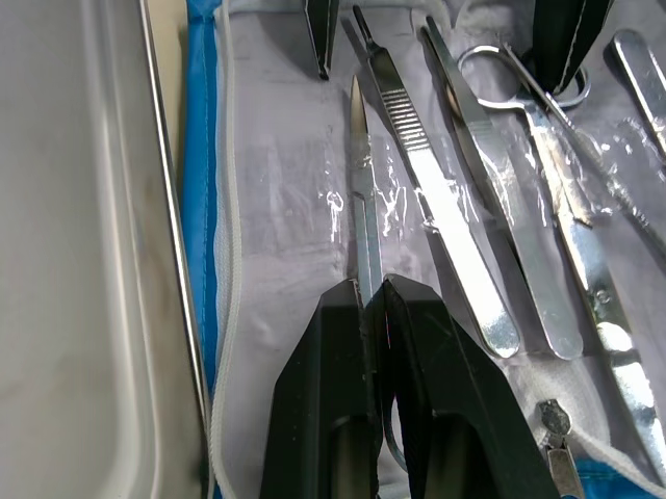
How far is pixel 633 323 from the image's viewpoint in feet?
0.365

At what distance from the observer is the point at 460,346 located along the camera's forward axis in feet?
0.225

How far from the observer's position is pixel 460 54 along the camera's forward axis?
14.8 cm

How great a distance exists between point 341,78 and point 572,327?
10.7 centimetres

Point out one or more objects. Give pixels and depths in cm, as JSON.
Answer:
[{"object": "tweezers", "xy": [365, 207], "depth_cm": 11.8}]

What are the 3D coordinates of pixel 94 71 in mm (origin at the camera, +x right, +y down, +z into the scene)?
(-80, -59, 132)

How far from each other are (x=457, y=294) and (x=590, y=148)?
73 millimetres

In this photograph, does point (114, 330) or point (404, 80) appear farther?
point (404, 80)

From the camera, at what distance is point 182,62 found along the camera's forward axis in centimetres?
13.9

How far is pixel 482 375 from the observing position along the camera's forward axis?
64 millimetres

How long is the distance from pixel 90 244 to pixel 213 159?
4.2 cm

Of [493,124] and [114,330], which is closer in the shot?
[114,330]

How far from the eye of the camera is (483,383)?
63mm

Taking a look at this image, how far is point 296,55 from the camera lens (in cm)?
14.3

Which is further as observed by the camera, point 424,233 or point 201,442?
point 424,233

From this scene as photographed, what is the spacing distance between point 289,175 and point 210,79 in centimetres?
4.4

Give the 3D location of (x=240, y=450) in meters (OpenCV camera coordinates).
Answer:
(-0.021, 0.045, 0.090)

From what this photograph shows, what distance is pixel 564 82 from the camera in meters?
0.143
